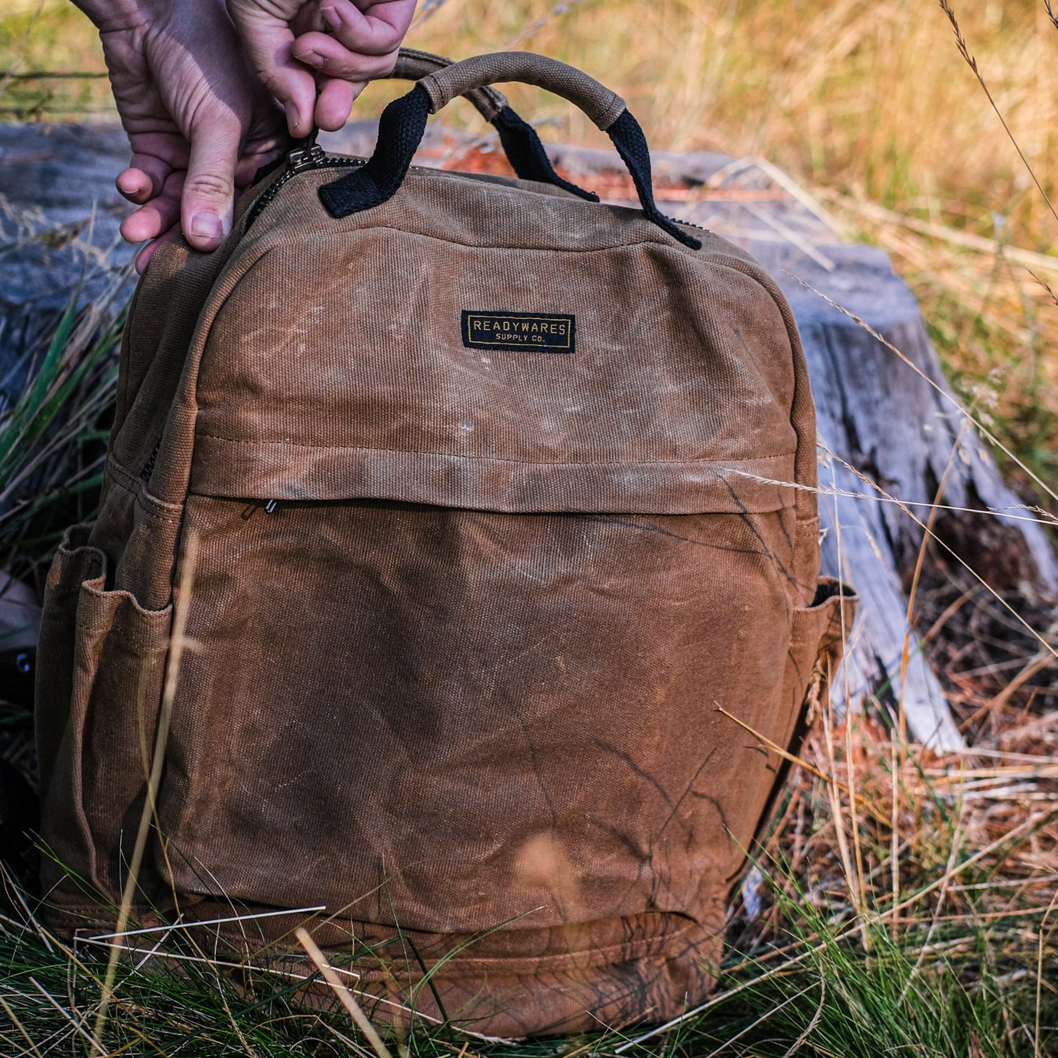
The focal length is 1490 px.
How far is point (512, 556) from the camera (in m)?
0.643
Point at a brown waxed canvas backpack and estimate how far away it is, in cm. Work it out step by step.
Position in the image: (444, 587)
Opposite edges: (359, 992), (543, 60)
Span in pixels = √((543 − 359)² + (992 − 60)²) = 950 px
Actual span ≈ 42.3 cm
Distance from the camera = focal length × actual span / span in pixels = 1490 × 42.3 / 950 = 66.3 cm
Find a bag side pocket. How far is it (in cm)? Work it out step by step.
Position in the image: (93, 717)
Opposite edges: (86, 525), (86, 900)
Span in pixels = 900 − 525 = 375 px
Actual span ≈ 16.9 cm
Distance from the camera = focal length × actual span / span in pixels = 1490 × 16.9 / 375 = 67.1 cm
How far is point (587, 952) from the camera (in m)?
0.713
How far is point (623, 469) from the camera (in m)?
0.652
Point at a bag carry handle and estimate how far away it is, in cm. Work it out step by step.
Position in the image: (480, 79)
Opposite edges: (319, 190), (636, 121)
Span in pixels = √((636 − 319)² + (190 − 121)²) = 324 px
Actual span ≈ 14.8 cm
Distance from the camera = focal length × actual span / span in pixels = 1490 × 14.8 / 324 = 68.1 cm
